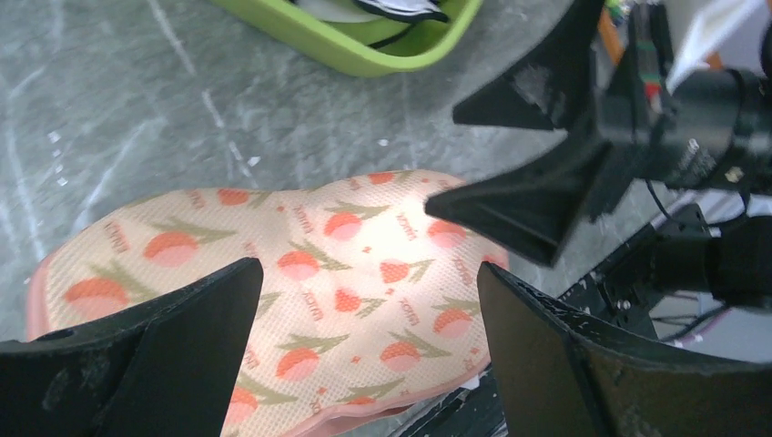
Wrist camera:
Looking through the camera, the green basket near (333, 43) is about 261 millimeters away.
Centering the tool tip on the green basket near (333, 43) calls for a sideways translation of 30 millimeters to the left.
